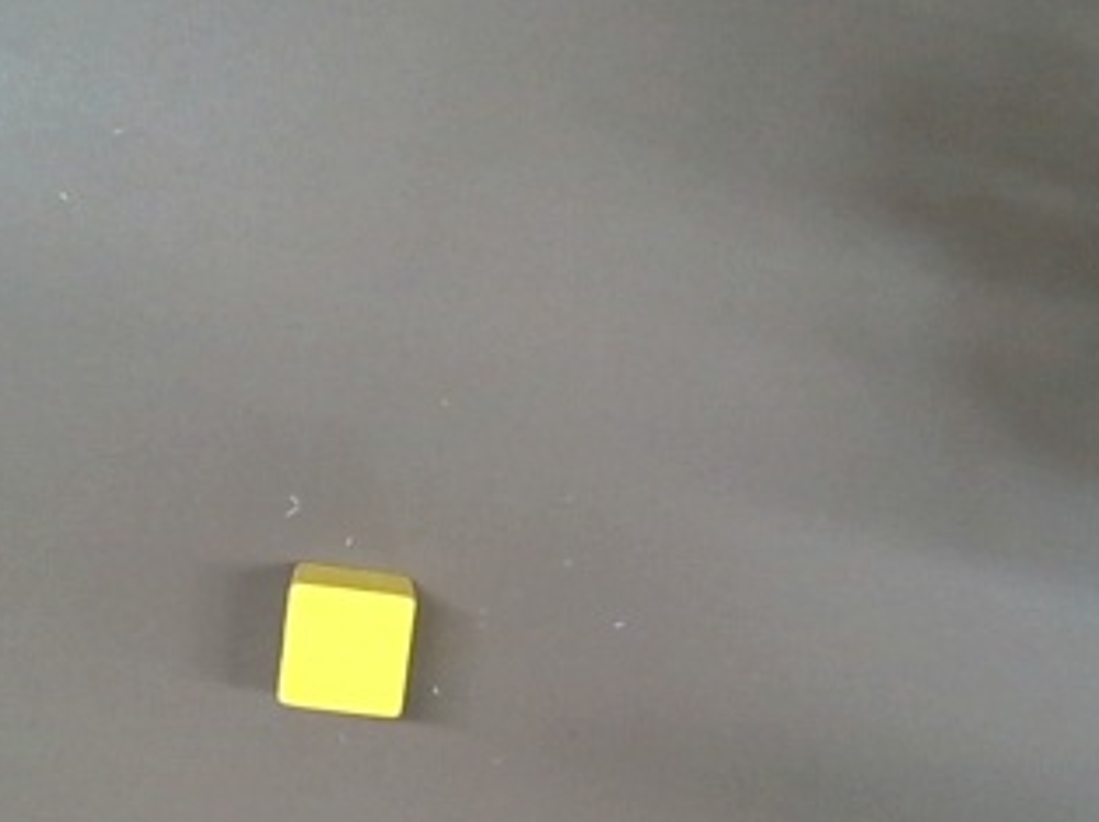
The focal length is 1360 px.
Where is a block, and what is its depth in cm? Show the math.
Pixel: (344, 641)
Edges: (339, 712), (355, 569)
Apparent size = √((355 - 339)² + (712 - 569)²) = 144 px
True size ≈ 5.8 cm
Depth = focal length × true size / apparent size = 1360 × 5.8 / 144 = 54.8 cm
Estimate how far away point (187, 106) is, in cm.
55.0
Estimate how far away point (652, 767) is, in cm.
59.1
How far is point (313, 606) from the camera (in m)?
0.542
